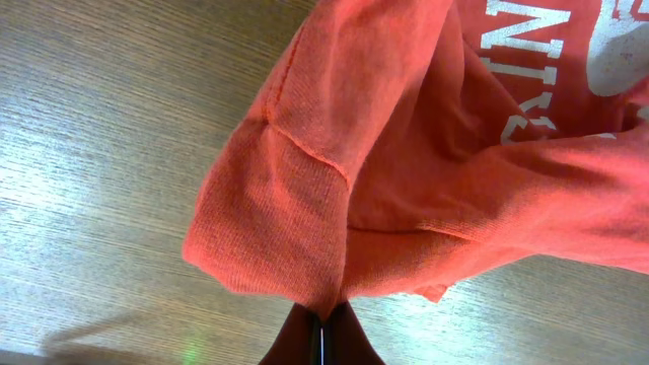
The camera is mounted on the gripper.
Q1. does pixel column 329, row 180 sit further than 6 centimetres away from the lens
a) Yes
b) No
A1. a)

Q2. does pixel column 352, row 278 sit further than 37 centimetres away from the lens
a) No
b) Yes
A2. a)

Q3. does pixel column 254, row 205 sit further than 5 centimetres away from the lens
a) No
b) Yes
A3. b)

Q4. does pixel column 451, row 191 sit further than 32 centimetres away from the lens
a) Yes
b) No
A4. b)

Q5. does pixel column 593, row 296 sit further than 60 centimetres away from the lens
a) Yes
b) No
A5. b)

Q6. does pixel column 213, row 310 sit further than 55 centimetres away from the lens
a) No
b) Yes
A6. a)

Q7. Find the real distance, not the image one, between pixel column 593, row 296 and pixel column 352, row 278.
a) 47.0 centimetres
b) 13.6 centimetres
c) 31.1 centimetres
d) 20.6 centimetres
A7. d)

Q8. How far off is pixel column 570, row 351 from whoever took this picture?
a) 25.8 centimetres
b) 47.2 centimetres
c) 86.6 centimetres
d) 158.6 centimetres
A8. a)

